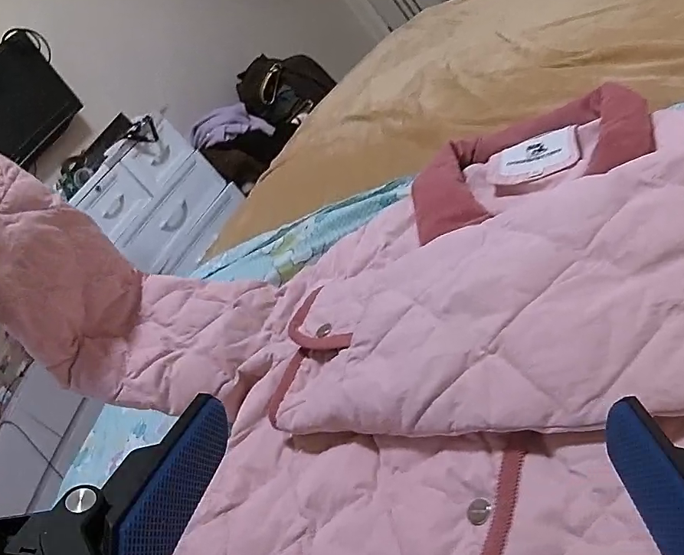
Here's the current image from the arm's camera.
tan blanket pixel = [649, 4]
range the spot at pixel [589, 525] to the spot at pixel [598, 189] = 20.0 cm
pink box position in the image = pink box not visible
